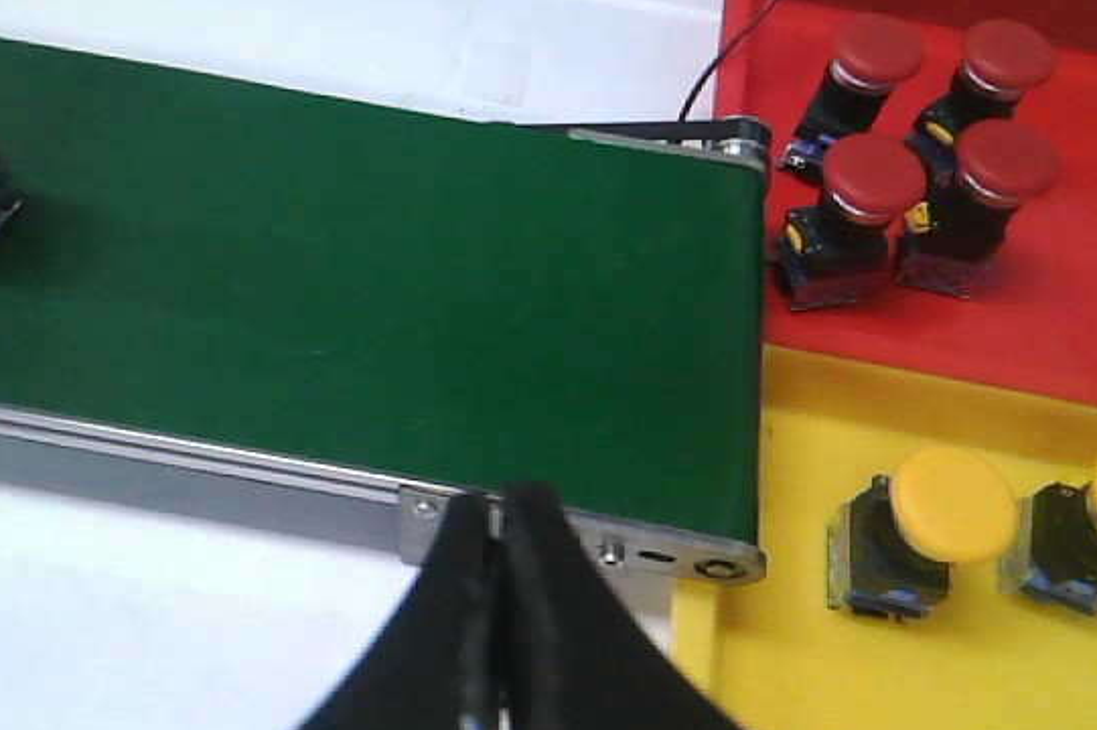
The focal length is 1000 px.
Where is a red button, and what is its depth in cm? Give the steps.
Location: (874, 45)
Edges: (834, 49), (921, 49)
Apparent size = 921 - 834 = 87 px
True size ~ 3.5 cm
Depth = focal length * true size / apparent size = 1000 * 3.5 / 87 = 40.2 cm
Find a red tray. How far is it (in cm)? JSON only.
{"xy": [1059, 327], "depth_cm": 42.8}
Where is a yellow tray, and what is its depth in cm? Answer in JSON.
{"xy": [1006, 698], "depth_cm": 34.4}
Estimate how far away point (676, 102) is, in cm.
49.1
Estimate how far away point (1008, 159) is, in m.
0.377
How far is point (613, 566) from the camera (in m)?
0.312
